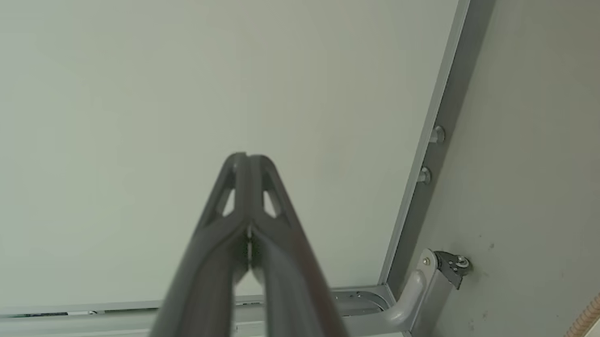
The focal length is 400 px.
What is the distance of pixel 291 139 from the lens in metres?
0.739

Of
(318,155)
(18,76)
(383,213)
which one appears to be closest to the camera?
(18,76)

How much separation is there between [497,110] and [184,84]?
0.529 m

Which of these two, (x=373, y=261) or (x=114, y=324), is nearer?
(x=114, y=324)

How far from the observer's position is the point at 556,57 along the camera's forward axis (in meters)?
0.599

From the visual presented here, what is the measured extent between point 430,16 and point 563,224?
14.25 inches

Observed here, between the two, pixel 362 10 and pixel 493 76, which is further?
pixel 493 76

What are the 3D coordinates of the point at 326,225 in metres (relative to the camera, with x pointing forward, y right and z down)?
(0.877, 0.054, 0.119)

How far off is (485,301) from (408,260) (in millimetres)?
264

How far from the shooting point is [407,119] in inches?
30.30

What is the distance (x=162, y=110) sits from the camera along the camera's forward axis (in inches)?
25.44

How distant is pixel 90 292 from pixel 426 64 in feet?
2.713

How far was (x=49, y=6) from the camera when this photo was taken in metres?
0.513

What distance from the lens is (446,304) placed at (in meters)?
0.895

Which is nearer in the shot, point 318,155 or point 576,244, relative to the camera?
point 576,244

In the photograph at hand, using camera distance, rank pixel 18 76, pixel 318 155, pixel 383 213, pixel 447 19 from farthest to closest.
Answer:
1. pixel 383 213
2. pixel 318 155
3. pixel 447 19
4. pixel 18 76

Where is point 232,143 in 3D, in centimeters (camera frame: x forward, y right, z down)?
(71.2, -12.3, -4.5)

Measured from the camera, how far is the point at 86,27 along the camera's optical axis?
0.543m

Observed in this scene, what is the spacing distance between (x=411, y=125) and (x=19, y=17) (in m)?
0.688

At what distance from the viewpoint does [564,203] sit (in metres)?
0.609

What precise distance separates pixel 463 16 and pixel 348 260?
561 millimetres

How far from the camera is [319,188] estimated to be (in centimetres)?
81.6

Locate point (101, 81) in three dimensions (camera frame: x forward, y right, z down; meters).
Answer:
(0.592, -0.320, -0.141)
